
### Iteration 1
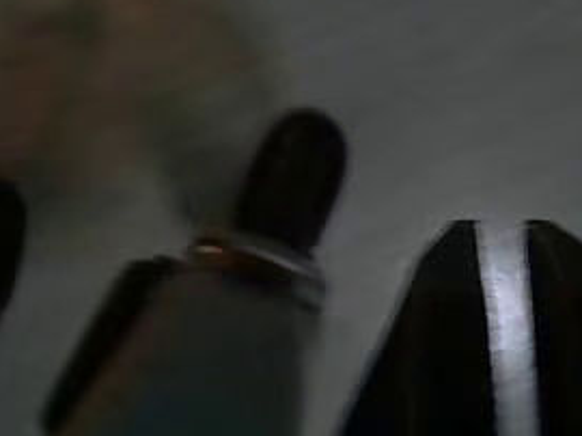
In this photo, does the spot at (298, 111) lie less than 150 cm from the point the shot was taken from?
Yep
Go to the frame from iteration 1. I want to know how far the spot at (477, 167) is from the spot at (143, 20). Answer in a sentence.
A string stretched from the spot at (477, 167) to the spot at (143, 20) would measure 26.6 cm.

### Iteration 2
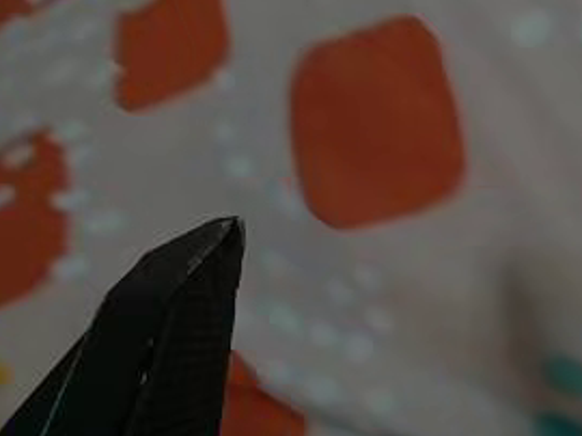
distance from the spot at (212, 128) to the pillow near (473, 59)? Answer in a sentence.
The pillow near (473, 59) lies at a distance from the spot at (212, 128) of about 8.8 cm.
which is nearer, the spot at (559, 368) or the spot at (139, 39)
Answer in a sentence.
Of the spot at (559, 368) and the spot at (139, 39), the one in front from the camera's view is the spot at (559, 368).
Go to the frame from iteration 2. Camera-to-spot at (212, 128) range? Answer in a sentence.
The depth of the spot at (212, 128) is 27.2 cm.
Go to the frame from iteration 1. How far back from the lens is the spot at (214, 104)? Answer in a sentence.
Looking through the camera, the spot at (214, 104) is about 65.2 cm away.
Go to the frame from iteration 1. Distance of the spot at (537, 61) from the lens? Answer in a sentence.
Along the camera's viewing axis, the spot at (537, 61) is 62.3 cm out.
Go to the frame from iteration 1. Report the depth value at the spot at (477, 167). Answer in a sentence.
As far as I can tell, the spot at (477, 167) is 63.9 cm from the camera.
